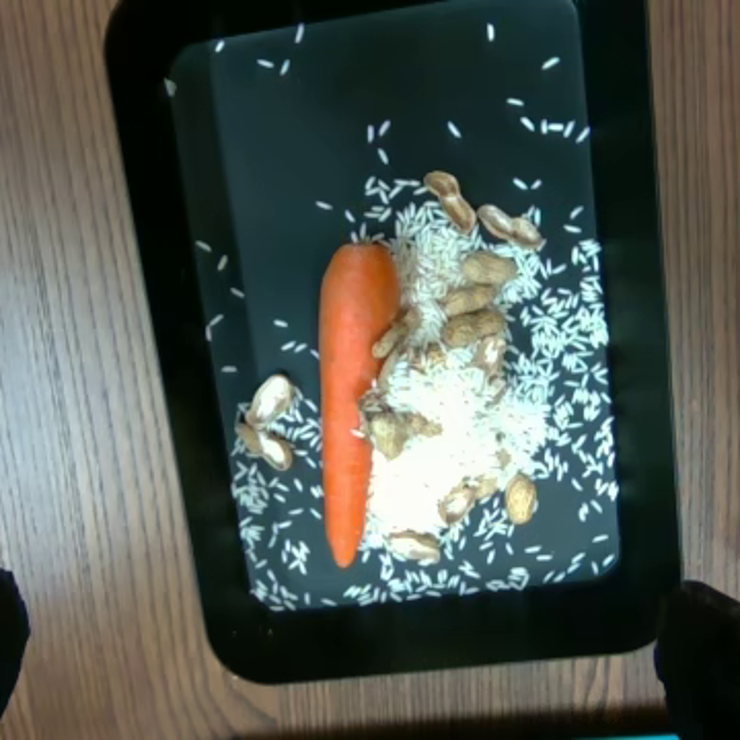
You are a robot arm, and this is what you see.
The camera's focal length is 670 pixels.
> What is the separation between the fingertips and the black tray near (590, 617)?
0.240 metres.
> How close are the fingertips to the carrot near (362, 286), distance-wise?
0.173 metres.
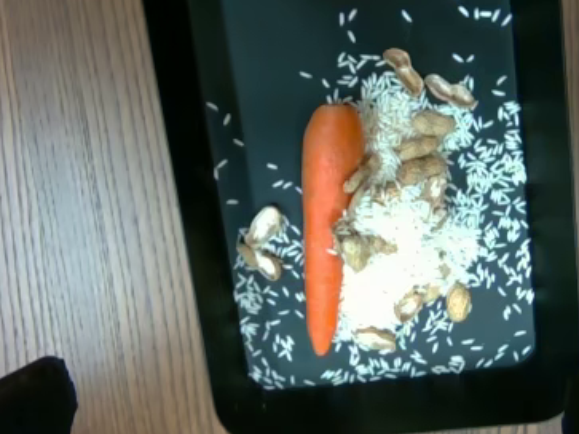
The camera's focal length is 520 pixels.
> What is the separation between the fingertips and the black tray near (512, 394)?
0.240 metres.
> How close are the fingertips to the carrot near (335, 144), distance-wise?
0.172 metres.
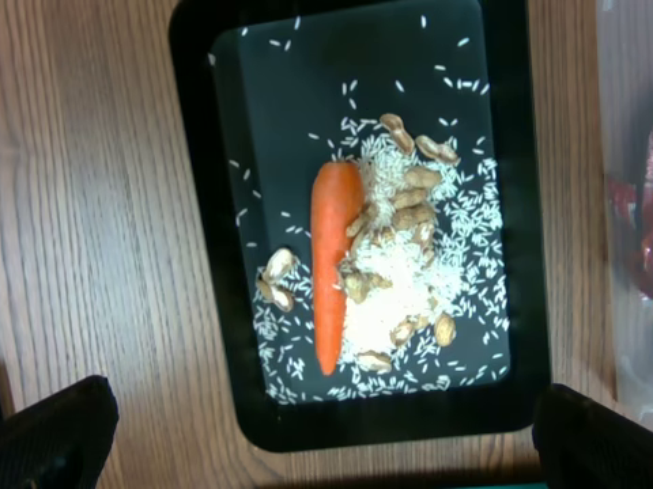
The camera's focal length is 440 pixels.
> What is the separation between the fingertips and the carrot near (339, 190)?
0.172 metres.
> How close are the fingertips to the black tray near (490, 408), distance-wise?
0.234 metres.
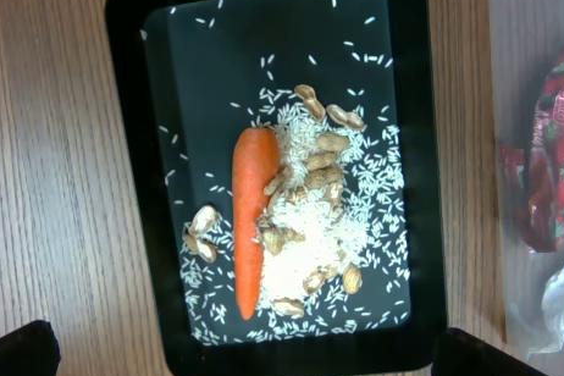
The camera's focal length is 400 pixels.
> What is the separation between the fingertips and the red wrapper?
0.235 metres.
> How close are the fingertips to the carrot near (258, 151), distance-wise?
0.173 metres.
